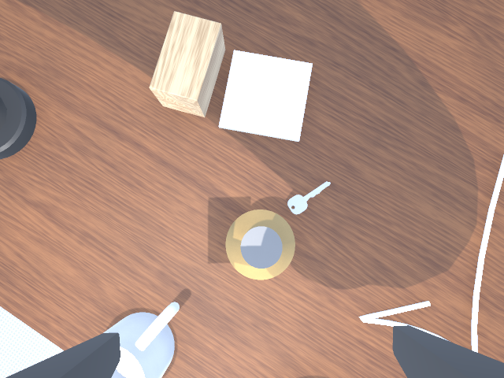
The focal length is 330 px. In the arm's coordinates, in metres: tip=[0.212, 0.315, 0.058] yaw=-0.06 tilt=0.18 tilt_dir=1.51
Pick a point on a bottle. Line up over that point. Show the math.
Bottle: pixel (260, 244)
Spot straight below the gripper: (254, 276)
Offset right in the picture ≈ 0.004 m
Offset up in the picture ≈ 0.027 m
Picture right, in the arm's axes = (cos(yaw), sin(yaw)) = (cos(-0.06), sin(-0.06)) = (0.998, -0.060)
Picture up, in the arm's axes = (-sin(yaw), cos(yaw)) = (0.060, 0.998)
Move = offset right × picture right + offset up × picture up = 0.004 × (0.998, -0.060) + 0.027 × (0.060, 0.998) = (0.006, 0.027) m
Target = tip + move = (0.212, 0.315) + (0.006, 0.027) = (0.218, 0.342) m
Distance to move = √(0.006² + 0.027²) = 0.028 m
Lined up before moving (within 0.02 m)? 0.028 ≥ 0.02, so no
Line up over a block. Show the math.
Block: pixel (188, 64)
Spot straight below the gripper: (254, 276)
Offset right in the picture ≈ -0.060 m
Offset up in the picture ≈ 0.201 m
Picture right, in the arm's axes = (cos(yaw), sin(yaw)) = (cos(-0.06), sin(-0.06)) = (0.998, -0.060)
Picture up, in the arm's axes = (-sin(yaw), cos(yaw)) = (0.060, 0.998)
Move = offset right × picture right + offset up × picture up = -0.060 × (0.998, -0.060) + 0.201 × (0.060, 0.998) = (-0.048, 0.204) m
Target = tip + move = (0.212, 0.315) + (-0.048, 0.204) = (0.164, 0.519) m
Distance to move = √((-0.048)² + 0.204²) = 0.210 m
Lined up before moving (within 0.02 m)? 0.210 ≥ 0.02, so no
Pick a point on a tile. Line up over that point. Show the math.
Tile: pixel (265, 95)
Spot straight below the gripper: (254, 276)
Offset right in the picture ≈ 0.017 m
Offset up in the picture ≈ 0.185 m
Picture right, in the arm's axes = (cos(yaw), sin(yaw)) = (cos(-0.06), sin(-0.06)) = (0.998, -0.060)
Picture up, in the arm's axes = (-sin(yaw), cos(yaw)) = (0.060, 0.998)
Move = offset right × picture right + offset up × picture up = 0.017 × (0.998, -0.060) + 0.185 × (0.060, 0.998) = (0.028, 0.184) m
Target = tip + move = (0.212, 0.315) + (0.028, 0.184) = (0.240, 0.499) m
Distance to move = √(0.028² + 0.184²) = 0.186 m
Lined up before moving (within 0.02 m)? 0.186 ≥ 0.02, so no
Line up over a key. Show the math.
Key: pixel (302, 201)
Spot straight below the gripper: (254, 276)
Offset right in the picture ≈ 0.053 m
Offset up in the picture ≈ 0.066 m
Picture right, in the arm's axes = (cos(yaw), sin(yaw)) = (cos(-0.06), sin(-0.06)) = (0.998, -0.060)
Picture up, in the arm's axes = (-sin(yaw), cos(yaw)) = (0.060, 0.998)
Move = offset right × picture right + offset up × picture up = 0.053 × (0.998, -0.060) + 0.066 × (0.060, 0.998) = (0.057, 0.063) m
Target = tip + move = (0.212, 0.315) + (0.057, 0.063) = (0.269, 0.378) m
Distance to move = √(0.057² + 0.063²) = 0.085 m
Lined up before moving (within 0.02 m)? 0.085 ≥ 0.02, so no
